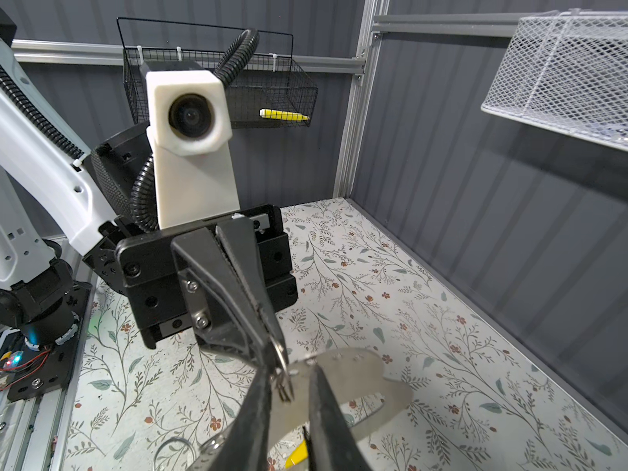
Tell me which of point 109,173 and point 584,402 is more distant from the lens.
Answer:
In terms of distance to the camera, between point 109,173 and point 584,402 the larger belongs to point 584,402.
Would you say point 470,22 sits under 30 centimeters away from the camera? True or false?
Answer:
false
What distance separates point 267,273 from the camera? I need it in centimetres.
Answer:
Point 267,273 has a depth from the camera of 18.4 centimeters.
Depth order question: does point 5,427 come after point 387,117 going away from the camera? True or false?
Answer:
false
